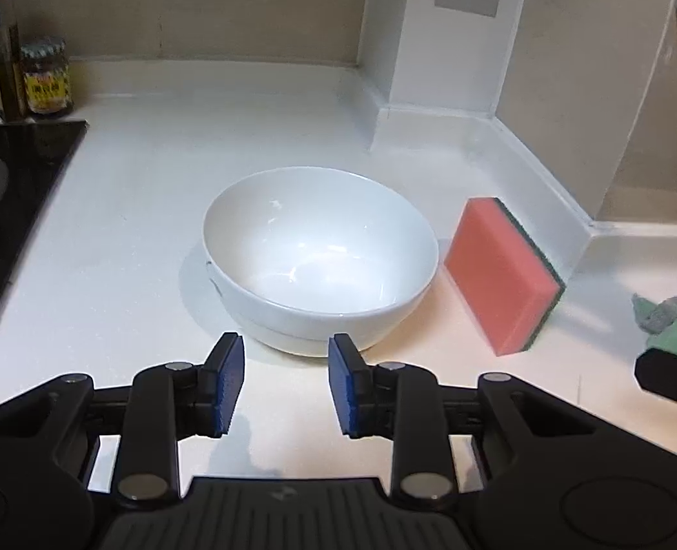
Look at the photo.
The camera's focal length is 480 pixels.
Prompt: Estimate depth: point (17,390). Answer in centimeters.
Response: 24.6 centimeters

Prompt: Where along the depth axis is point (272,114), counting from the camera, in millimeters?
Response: 567 millimeters

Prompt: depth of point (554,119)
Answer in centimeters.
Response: 42.8 centimeters

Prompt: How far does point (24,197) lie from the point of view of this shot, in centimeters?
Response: 37.7 centimeters

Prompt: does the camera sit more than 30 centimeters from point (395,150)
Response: yes

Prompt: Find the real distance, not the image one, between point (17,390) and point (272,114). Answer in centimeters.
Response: 43.3 centimeters

